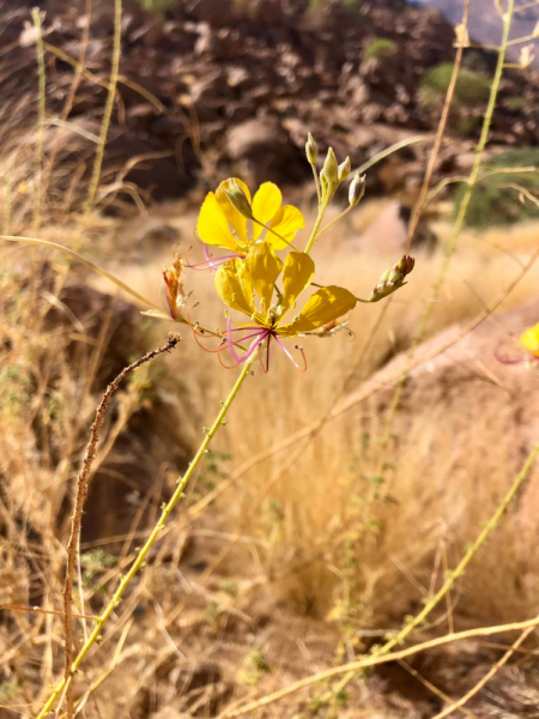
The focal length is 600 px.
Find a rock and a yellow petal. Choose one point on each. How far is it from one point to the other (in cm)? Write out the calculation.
Rock: pixel (265, 152), depth ≈ 356.9 cm
Yellow petal: pixel (321, 310), depth ≈ 14.1 cm
Offset in the image plane ≈ 122.8 cm
Depth offset = 356.9 − 14.1 = 342.8 cm
Total distance = √(offset in the image plane² + depth offset²) = √(122.8² + 342.8²) = 364.1 cm
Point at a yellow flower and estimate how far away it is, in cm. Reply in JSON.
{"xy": [277, 312], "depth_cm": 14.4}
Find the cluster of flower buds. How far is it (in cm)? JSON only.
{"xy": [334, 174], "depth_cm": 13.8}
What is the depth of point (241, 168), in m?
3.609
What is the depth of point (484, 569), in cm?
44.5
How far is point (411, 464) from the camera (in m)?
0.485
